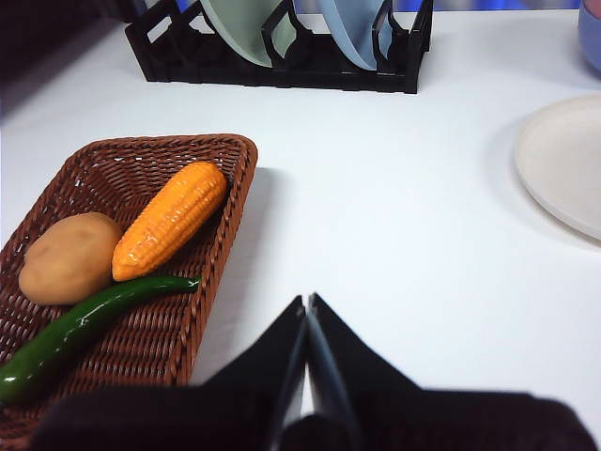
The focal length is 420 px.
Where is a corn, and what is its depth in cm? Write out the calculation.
Position in the image: (171, 219)
Edge pixels: (115, 280), (218, 167)
Size in the image = √((218 - 115)² + (280 - 167)²) = 153 px
True size ≈ 12.8 cm
Distance from the camera = focal length × true size / size in the image = 420 × 12.8 / 153 = 35.1 cm
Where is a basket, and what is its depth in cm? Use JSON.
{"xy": [238, 162], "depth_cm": 37.4}
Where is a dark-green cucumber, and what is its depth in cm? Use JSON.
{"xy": [80, 331], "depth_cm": 30.4}
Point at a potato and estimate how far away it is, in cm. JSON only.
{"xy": [69, 256], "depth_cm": 31.2}
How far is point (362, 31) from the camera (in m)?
0.507
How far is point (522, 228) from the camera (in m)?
0.357
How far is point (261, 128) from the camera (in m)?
0.508
